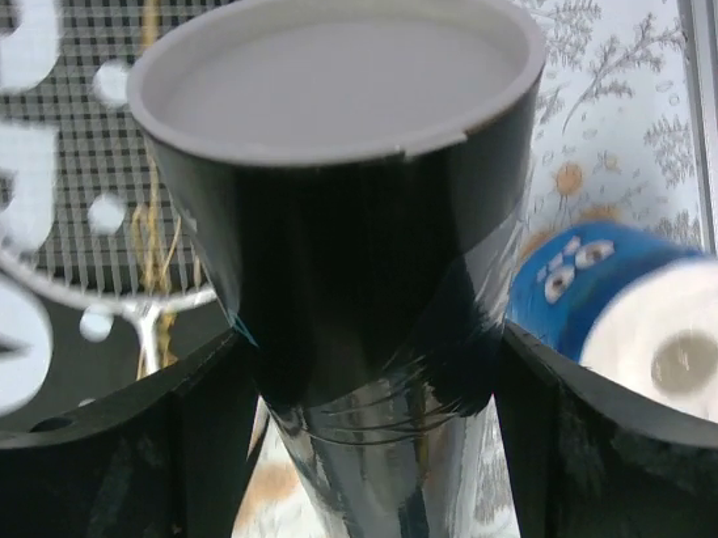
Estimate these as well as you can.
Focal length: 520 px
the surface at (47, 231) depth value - 294 mm
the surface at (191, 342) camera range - 310 mm
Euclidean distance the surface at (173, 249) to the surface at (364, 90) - 238 mm
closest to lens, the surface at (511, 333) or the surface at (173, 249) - the surface at (511, 333)
